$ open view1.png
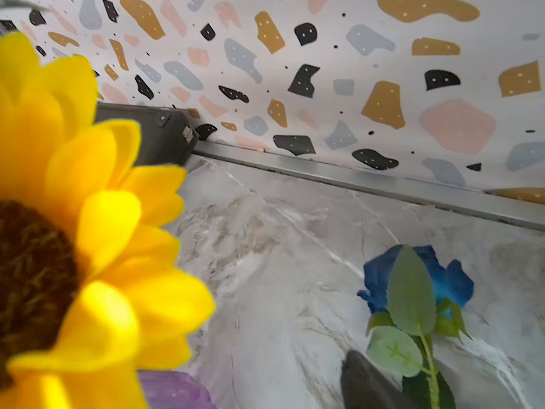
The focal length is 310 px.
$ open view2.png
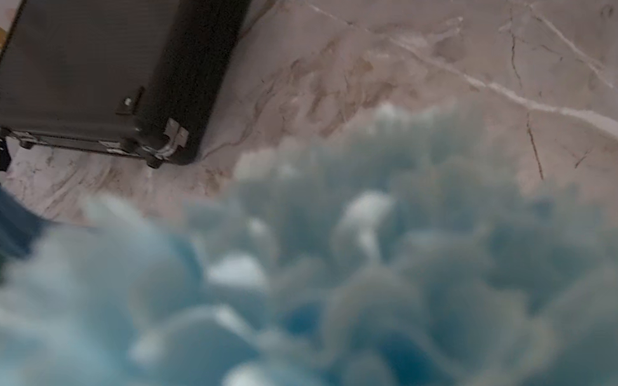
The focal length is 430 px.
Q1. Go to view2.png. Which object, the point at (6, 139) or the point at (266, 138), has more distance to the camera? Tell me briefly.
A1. Looks like the point at (6, 139).

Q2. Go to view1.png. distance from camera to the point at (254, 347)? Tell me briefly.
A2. Depth: 30.4 cm.

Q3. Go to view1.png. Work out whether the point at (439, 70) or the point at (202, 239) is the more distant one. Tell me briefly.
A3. Farther: the point at (202, 239)

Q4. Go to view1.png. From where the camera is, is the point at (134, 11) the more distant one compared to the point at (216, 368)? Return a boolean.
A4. True

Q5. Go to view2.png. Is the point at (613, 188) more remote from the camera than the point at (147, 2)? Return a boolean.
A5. False

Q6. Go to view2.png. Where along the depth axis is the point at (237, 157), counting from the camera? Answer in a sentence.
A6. It's roughly 39.9 cm from the lens.

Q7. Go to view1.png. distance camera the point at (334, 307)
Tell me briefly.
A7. Approximately 31.1 cm.

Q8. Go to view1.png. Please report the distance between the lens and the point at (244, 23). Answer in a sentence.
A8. The point at (244, 23) sits about 31.6 cm away.

